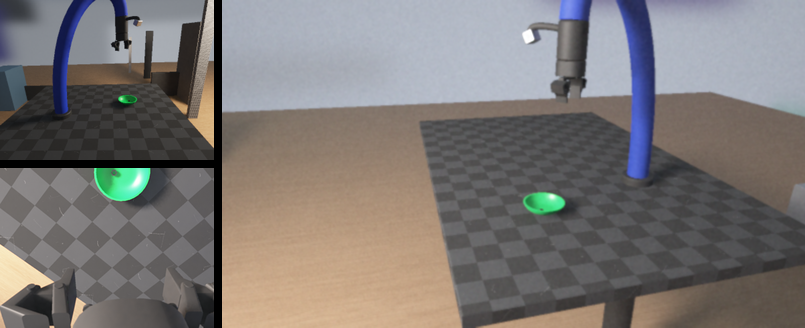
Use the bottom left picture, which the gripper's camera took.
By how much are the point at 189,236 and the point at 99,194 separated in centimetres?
20.7

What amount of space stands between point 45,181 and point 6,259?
44.19 inches

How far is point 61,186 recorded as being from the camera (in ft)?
1.20

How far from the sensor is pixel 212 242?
0.41 metres

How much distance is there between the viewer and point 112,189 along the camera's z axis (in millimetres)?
357

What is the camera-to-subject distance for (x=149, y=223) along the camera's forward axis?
394 millimetres

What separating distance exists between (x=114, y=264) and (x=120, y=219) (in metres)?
0.11

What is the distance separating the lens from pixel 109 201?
37.6cm

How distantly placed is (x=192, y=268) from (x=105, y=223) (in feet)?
0.75

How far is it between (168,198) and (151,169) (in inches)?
2.55

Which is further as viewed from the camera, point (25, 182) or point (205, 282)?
point (205, 282)

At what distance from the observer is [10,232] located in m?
0.41

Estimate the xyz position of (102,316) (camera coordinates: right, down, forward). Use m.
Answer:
(-0.001, 0.024, 0.067)

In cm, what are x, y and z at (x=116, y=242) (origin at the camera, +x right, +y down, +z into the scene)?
(2.0, -1.1, 41.6)

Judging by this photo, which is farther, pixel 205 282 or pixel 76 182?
pixel 205 282

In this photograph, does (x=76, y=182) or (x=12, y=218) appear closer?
(x=76, y=182)

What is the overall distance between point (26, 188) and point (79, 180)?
0.346ft

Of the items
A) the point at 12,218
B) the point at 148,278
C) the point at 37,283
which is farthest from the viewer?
the point at 37,283

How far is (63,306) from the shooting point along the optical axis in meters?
0.09

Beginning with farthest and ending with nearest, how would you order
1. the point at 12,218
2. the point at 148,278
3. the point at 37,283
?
the point at 37,283 → the point at 148,278 → the point at 12,218

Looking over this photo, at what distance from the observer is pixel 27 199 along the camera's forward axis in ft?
1.25

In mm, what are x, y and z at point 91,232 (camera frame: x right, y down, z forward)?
(-33, -33, 407)

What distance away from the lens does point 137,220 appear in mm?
392
